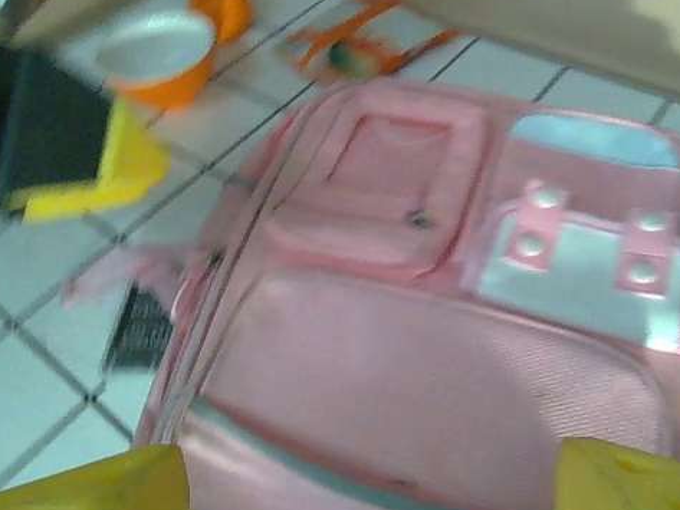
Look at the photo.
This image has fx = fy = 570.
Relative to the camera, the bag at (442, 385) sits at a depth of 27 cm.
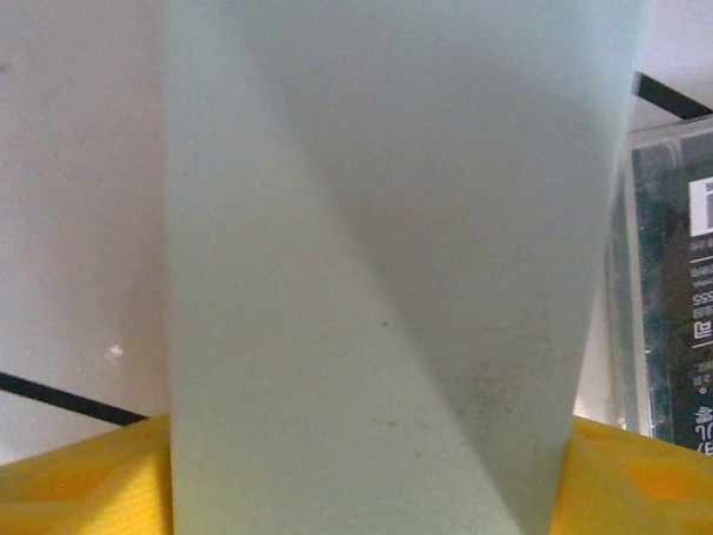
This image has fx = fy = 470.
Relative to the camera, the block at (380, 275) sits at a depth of 7 cm.
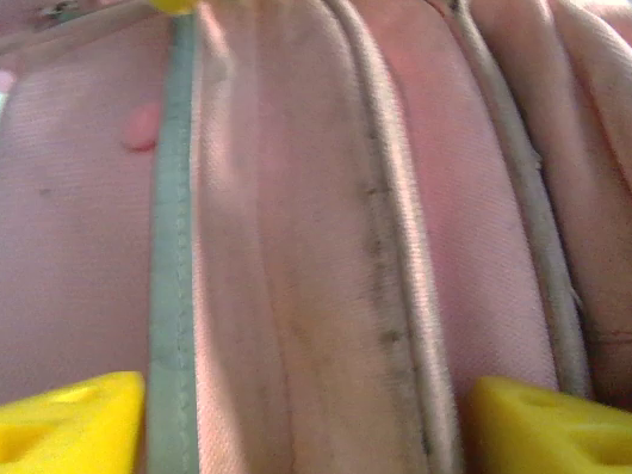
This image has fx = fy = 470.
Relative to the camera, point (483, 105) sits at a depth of 10 cm.
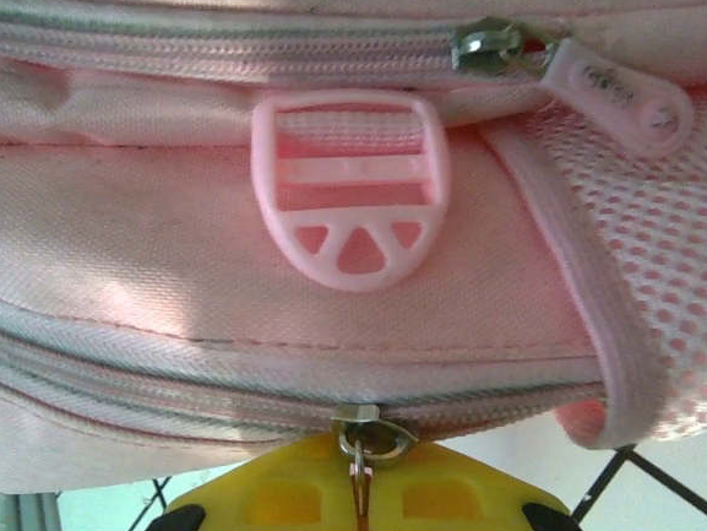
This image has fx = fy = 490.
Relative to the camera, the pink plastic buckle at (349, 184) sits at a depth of 8 cm.
